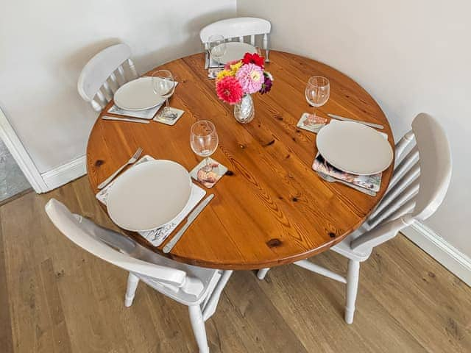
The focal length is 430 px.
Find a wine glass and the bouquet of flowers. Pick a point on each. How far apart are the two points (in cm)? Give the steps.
Wine glass: at (204, 140), depth ≈ 128.4 cm
Bouquet of flowers: at (243, 79), depth ≈ 133.2 cm
Gap across the image ≈ 22.9 cm
Depth gap = 133.2 − 128.4 = 4.8 cm
Straight-line distance = √(gap across the image² + depth gap²) = √(22.9² + 4.8²) = 23.4 cm
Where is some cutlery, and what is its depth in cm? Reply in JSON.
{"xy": [345, 183], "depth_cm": 128.0}
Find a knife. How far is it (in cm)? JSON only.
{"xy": [187, 223], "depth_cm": 121.0}
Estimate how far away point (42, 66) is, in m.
1.868
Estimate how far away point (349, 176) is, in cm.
129.1
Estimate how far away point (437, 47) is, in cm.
140.9
